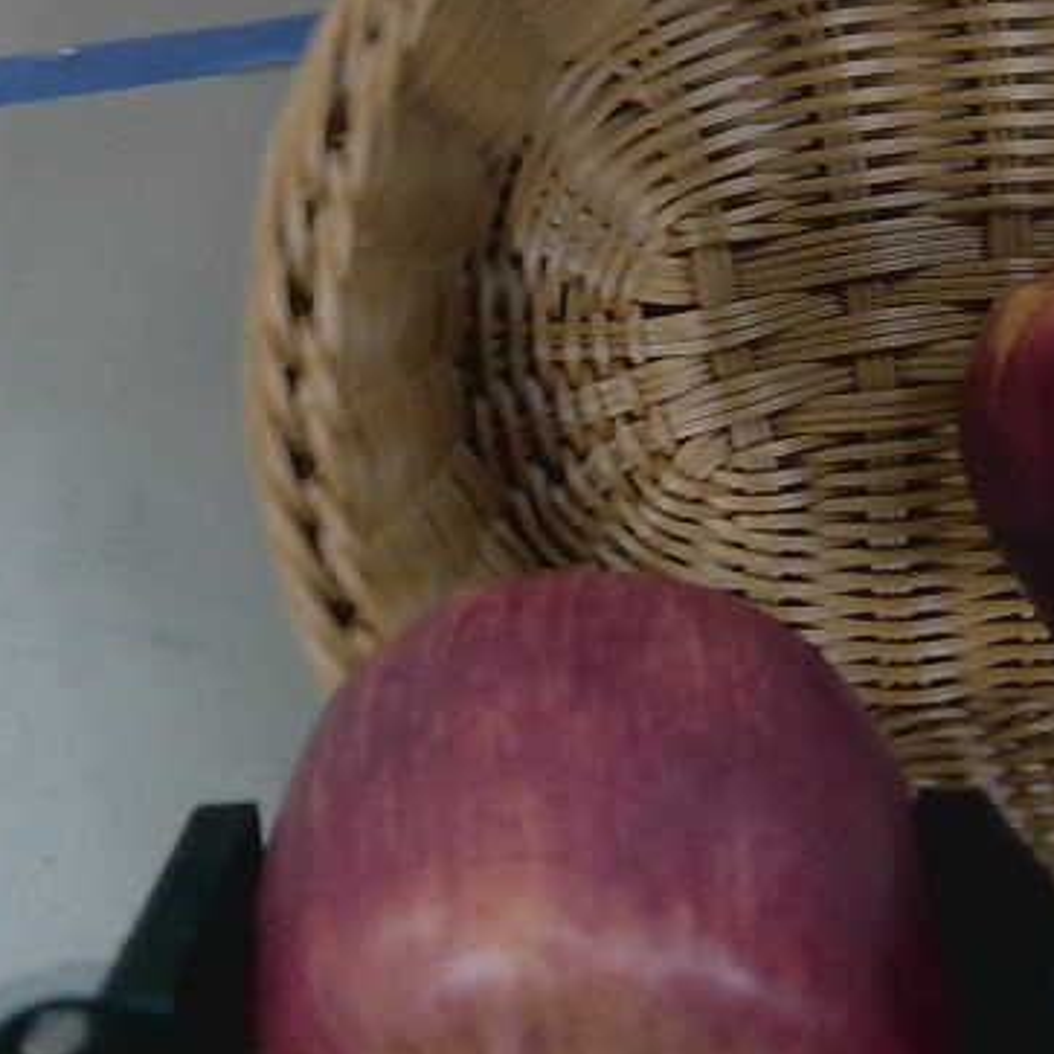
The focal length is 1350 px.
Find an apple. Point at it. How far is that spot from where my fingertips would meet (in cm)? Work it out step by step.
Where the fingertips would meet: pixel (582, 852), depth ≈ 16.0 cm
Apple: pixel (596, 820), depth ≈ 12.9 cm
Ahead = object depth - fingertip depth = 12.9 - 16.0 = -3.1 cm
Right of the fingertips ≈ -0.1 cm
Down from the fingertips ≈ -1.5 cm
Total distance = √(ahead² + right² + down²) = √((-3.1)² + (-0.1)² + (-1.5)²) = 3.4 cm
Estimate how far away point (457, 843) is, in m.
0.129
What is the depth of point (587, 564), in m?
0.293
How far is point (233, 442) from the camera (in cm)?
28.8
